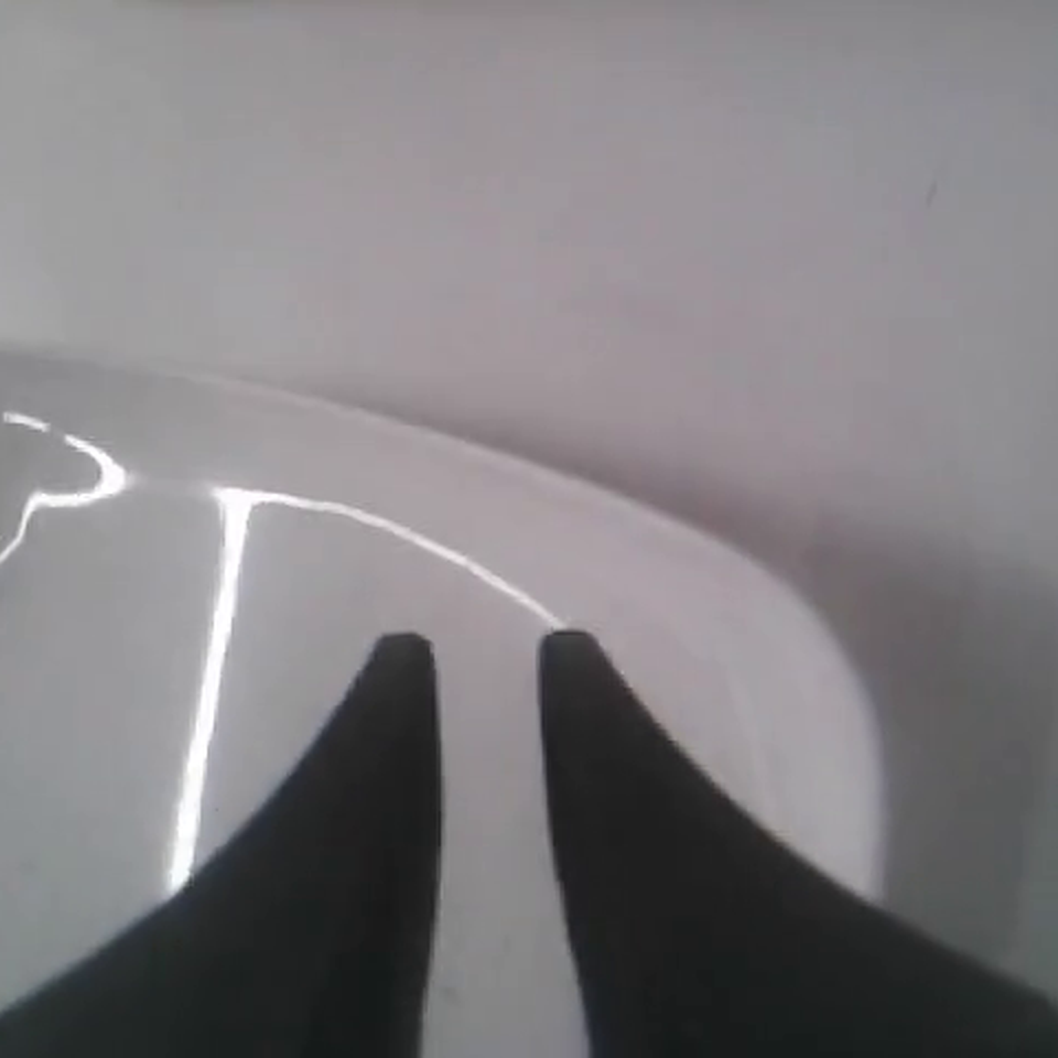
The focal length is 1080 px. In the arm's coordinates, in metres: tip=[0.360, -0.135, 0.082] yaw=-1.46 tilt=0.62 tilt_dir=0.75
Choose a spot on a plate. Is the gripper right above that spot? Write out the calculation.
Plate: pixel (71, 728)
Spot straight below the gripper: (637, 712)
Offset right in the picture ≈ -0.131 m
Offset up in the picture ≈ -0.010 m
Picture right, in the arm's axes = (cos(yaw), sin(yaw)) = (cos(-1.46), sin(-1.46)) = (0.111, -0.994)
Picture up, in the arm's axes = (-sin(yaw), cos(yaw)) = (0.994, 0.111)
Move = offset right * picture right + offset up * picture up = -0.131 * (0.111, -0.994) + (-0.010) * (0.994, 0.111) = (-0.024, 0.129) m
New position = tip + move = (0.360, -0.135) + (-0.024, 0.129) = (0.336, -0.006) m
Distance to move = sqrt((-0.024)^2 + 0.129^2) = 0.131 m
Lined up (within 0.02 m)? 0.131 >= 0.02, so no
